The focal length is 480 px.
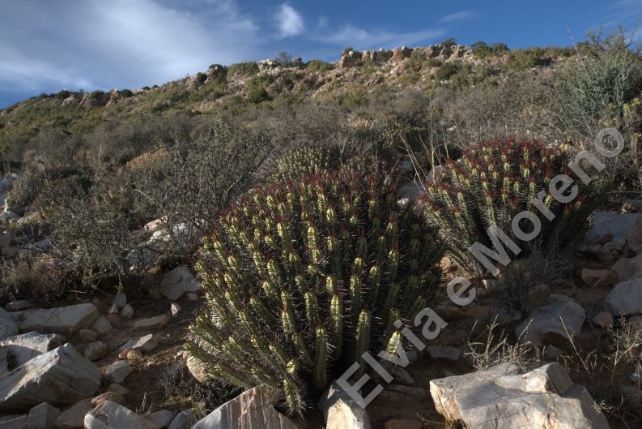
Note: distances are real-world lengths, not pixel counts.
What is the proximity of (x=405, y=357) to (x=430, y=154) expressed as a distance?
684 cm

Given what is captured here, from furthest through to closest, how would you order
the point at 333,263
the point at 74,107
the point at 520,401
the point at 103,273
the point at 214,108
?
the point at 74,107 > the point at 214,108 > the point at 103,273 > the point at 333,263 > the point at 520,401

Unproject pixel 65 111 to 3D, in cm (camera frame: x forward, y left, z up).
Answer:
(3950, 2086, 838)

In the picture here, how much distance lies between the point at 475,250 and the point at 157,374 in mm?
3013

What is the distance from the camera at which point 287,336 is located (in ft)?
9.48

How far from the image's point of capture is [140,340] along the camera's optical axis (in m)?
4.34

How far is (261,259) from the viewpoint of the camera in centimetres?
305

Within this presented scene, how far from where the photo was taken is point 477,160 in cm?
466

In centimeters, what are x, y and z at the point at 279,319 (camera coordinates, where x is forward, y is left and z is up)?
(298, 25, -65)

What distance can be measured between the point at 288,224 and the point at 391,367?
1.16m

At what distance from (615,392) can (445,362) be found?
107 centimetres

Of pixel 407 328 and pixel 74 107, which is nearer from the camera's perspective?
pixel 407 328

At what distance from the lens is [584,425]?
2.31m

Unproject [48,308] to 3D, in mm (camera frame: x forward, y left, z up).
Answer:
(5180, 2917, -1004)

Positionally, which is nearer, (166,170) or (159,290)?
(159,290)

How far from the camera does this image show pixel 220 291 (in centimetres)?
315

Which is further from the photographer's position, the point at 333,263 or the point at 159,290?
the point at 159,290

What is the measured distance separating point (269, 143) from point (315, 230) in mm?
6489

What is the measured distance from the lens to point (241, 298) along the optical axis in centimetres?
310

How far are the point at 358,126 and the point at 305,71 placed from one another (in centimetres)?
2801

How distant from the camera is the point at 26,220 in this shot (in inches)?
382

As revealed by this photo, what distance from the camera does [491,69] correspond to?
28953 millimetres

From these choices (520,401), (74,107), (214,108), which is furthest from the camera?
(74,107)
